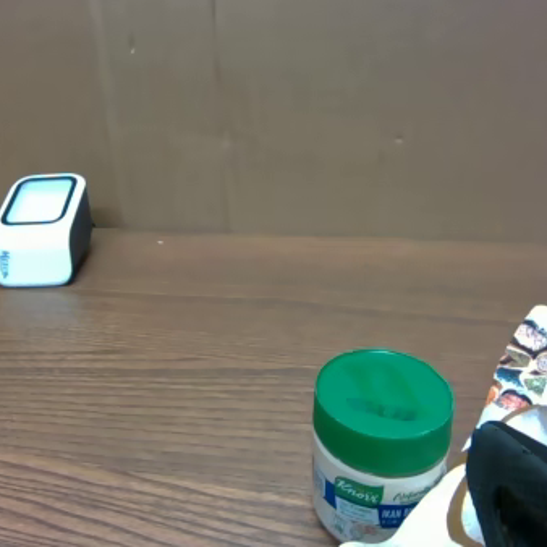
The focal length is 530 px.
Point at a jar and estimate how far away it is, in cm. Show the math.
Position in the image: (382, 395)
Opposite edges: (314, 445), (449, 445)
Size in the image = 449 - 314 = 135 px
Actual size ≈ 6.0 cm
Distance = focal length * actual size / size in the image = 530 * 6.0 / 135 = 23.6 cm
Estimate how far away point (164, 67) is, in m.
0.59
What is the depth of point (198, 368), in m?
0.41
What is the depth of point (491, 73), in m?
0.51
